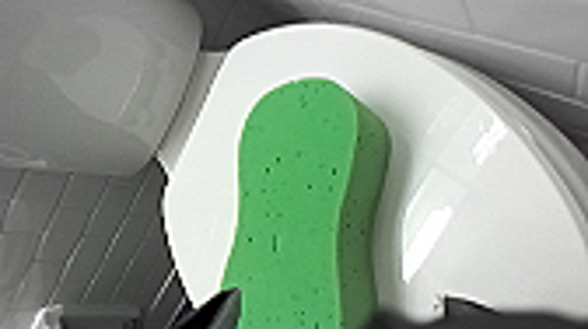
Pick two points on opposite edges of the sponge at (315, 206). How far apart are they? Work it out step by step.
True size: about 10.8 cm
Edges: (241, 199), (373, 212)
Apparent size = sqrt((373 - 241)^2 + (212 - 199)^2) = 133 px
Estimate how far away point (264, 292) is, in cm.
22.7
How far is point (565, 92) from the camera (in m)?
0.277
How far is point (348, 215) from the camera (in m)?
0.215
